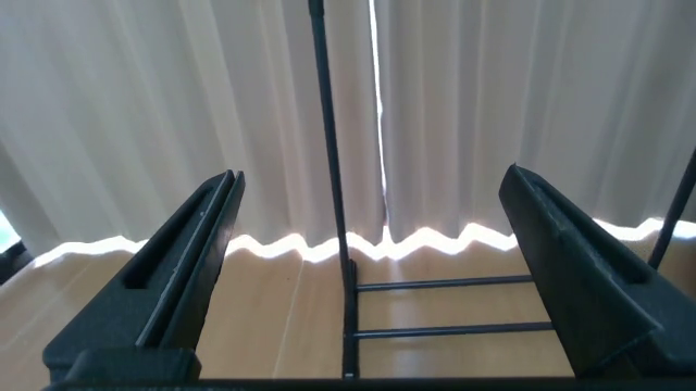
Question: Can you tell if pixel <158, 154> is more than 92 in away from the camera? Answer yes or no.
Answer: no

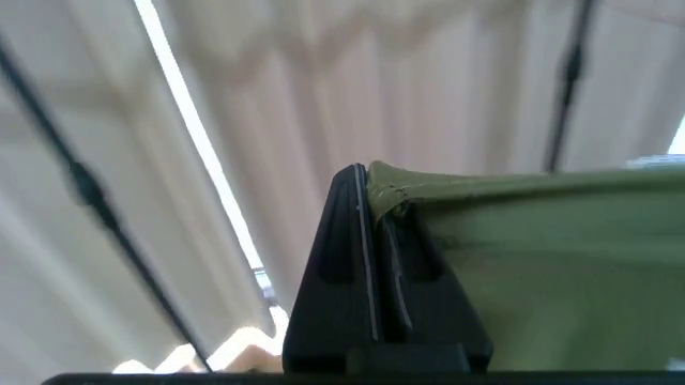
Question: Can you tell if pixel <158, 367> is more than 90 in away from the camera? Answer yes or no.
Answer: no

